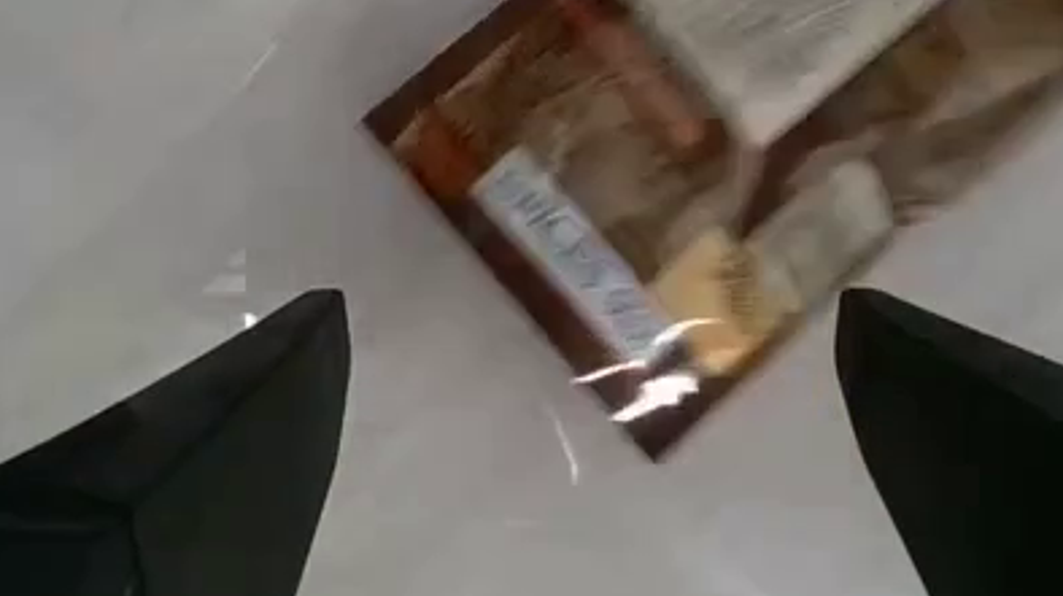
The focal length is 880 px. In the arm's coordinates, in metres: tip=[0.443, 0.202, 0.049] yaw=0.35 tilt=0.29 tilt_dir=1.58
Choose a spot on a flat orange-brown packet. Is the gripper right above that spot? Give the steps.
Flat orange-brown packet: at (775, 93)
Where the gripper would land: (563, 266)
Gap right in the picture ≈ 0.036 m
Gap up in the picture ≈ 0.028 m
Picture right, in the arm's axes = (cos(yaw), sin(yaw)) = (cos(0.35), sin(0.35)) = (0.939, 0.343)
Picture up, in the arm's axes = (-sin(yaw), cos(yaw)) = (-0.343, 0.939)
Move = gap right × picture right + gap up × picture up = 0.036 × (0.939, 0.343) + 0.028 × (-0.343, 0.939) = (0.024, 0.039) m
New position = tip + move = (0.443, 0.202) + (0.024, 0.039) = (0.467, 0.241) m
Length of the move = √(0.024² + 0.039²) = 0.046 m
Lined up (within 0.02 m)? 0.046 ≥ 0.02, so no
